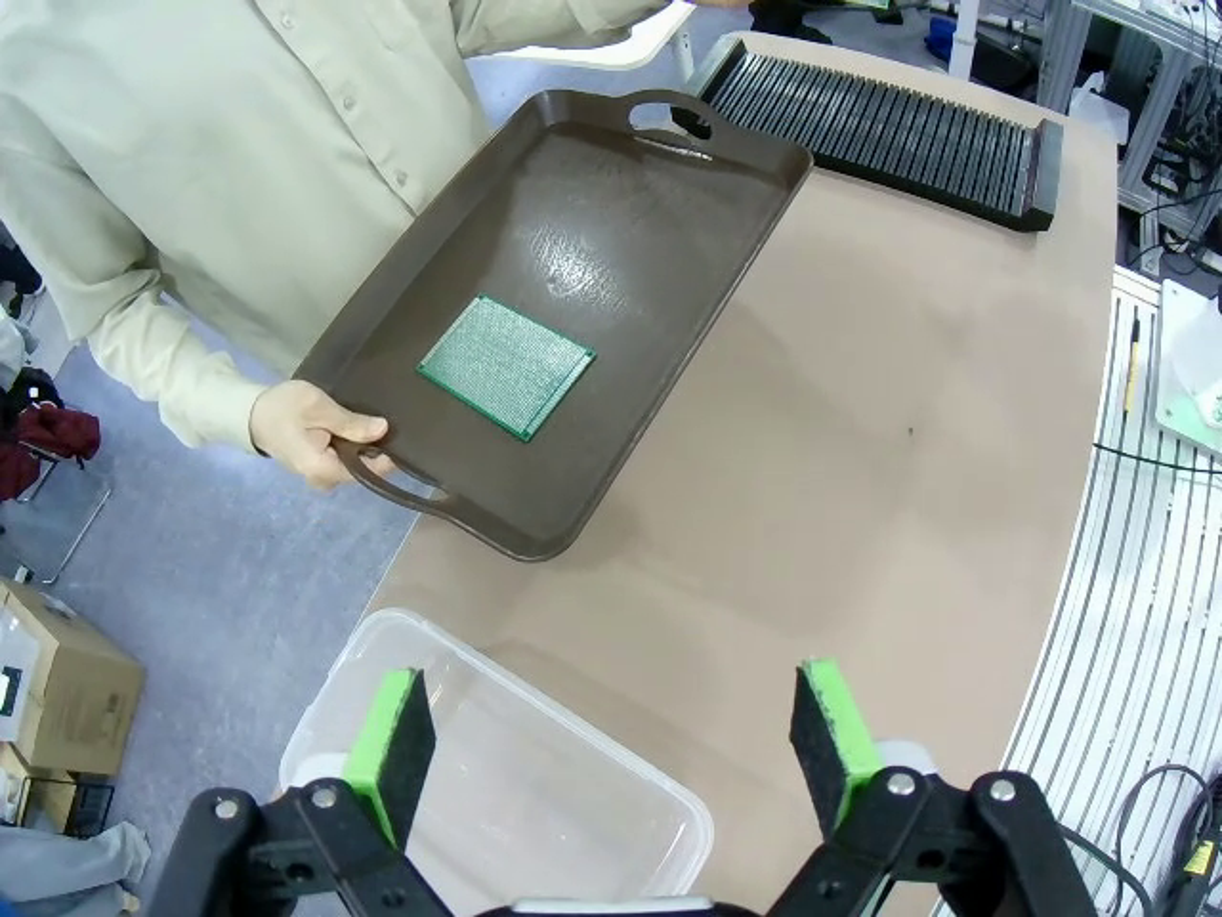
Between the dark brown handled tray and the box at (86, 682), the nearer to the camera turns out to be the dark brown handled tray.
Side to side, the width of the thin green board at (499, 362) is about 8.1 centimeters.
The picture puts the thin green board at (499, 362) at a depth of 51.8 centimeters.
